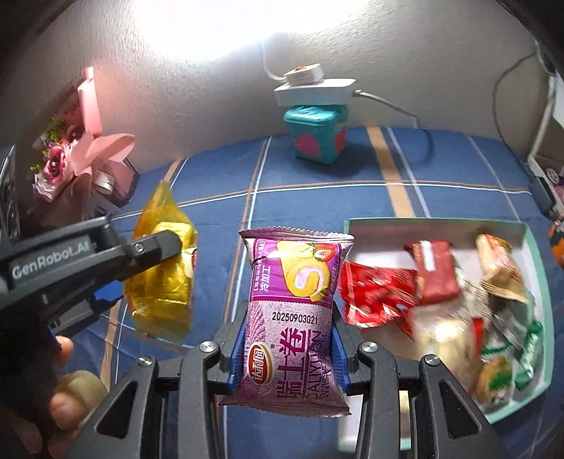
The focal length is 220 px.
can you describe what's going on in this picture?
black gripper arms are reaching over a table with a blue striped cloth, and one of them is holding a purple and pink snack packet while another has a shiny yellow one. at the back there's a pink bouquet on the left and some white electrical gear with cables against a pale wall. part of a hand shows at the lower left.
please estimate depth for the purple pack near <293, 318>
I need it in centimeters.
The image puts the purple pack near <293, 318> at a depth of 8.5 centimeters.
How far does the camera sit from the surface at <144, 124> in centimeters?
The surface at <144, 124> is at a depth of 34.3 centimeters.
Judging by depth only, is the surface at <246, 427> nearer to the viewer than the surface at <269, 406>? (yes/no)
no
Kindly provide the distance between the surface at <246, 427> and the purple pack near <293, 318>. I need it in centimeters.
Between the surface at <246, 427> and the purple pack near <293, 318>, the distance is 17.7 centimeters.
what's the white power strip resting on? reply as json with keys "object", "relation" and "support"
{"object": "white power strip", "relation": "on", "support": "small teal container"}
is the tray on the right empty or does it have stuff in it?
it has a bunch of wrapped packets in it.
